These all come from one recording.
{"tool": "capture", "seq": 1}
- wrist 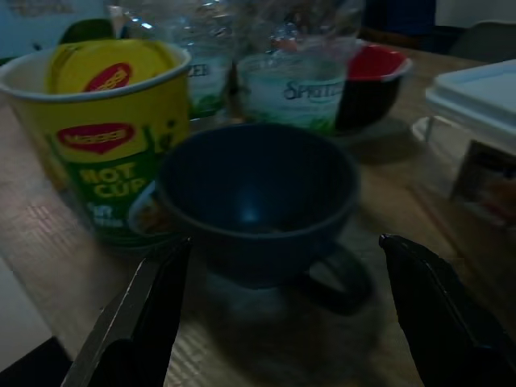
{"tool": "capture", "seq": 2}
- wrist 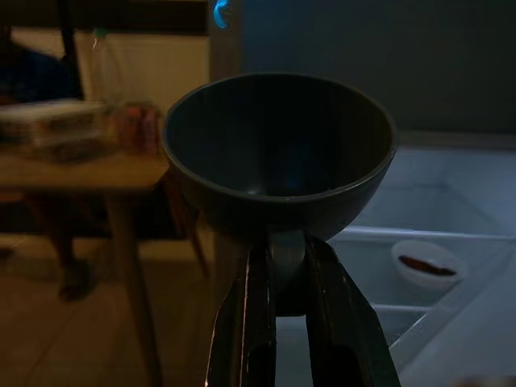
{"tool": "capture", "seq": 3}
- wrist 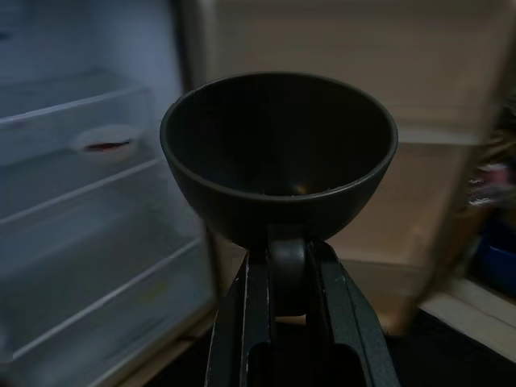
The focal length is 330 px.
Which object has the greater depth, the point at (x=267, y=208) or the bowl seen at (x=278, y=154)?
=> bowl seen at (x=278, y=154)
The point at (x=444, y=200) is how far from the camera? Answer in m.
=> 0.515
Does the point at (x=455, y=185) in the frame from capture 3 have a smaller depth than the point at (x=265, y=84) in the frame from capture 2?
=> Nope.
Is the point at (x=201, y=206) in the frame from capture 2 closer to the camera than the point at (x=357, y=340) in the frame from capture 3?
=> Nope.
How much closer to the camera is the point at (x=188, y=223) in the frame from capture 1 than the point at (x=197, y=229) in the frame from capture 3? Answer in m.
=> 0.533
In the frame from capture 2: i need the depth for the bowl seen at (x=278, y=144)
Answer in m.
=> 0.172
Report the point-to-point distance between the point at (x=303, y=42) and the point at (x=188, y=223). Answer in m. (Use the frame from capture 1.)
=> 0.129
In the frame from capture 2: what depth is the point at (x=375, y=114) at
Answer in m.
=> 0.129
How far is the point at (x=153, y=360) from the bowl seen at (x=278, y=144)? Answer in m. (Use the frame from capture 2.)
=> 0.844
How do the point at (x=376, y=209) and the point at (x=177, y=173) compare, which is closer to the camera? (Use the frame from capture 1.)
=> point at (x=177, y=173)
